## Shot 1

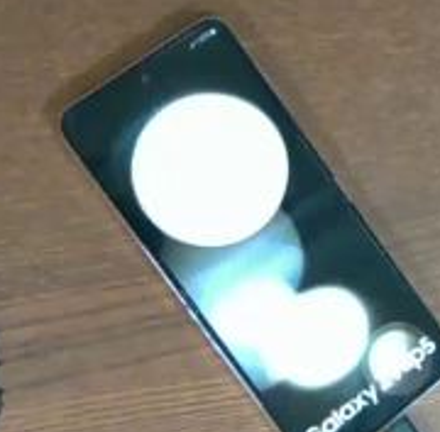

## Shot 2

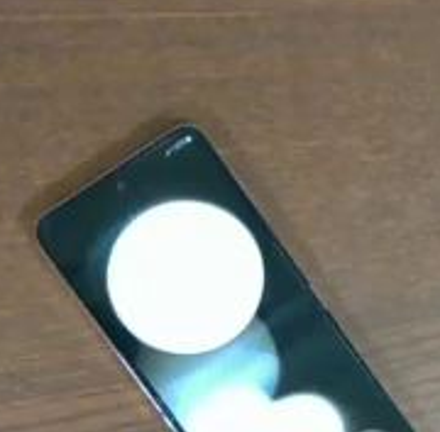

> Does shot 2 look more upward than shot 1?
yes
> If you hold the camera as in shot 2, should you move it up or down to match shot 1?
down
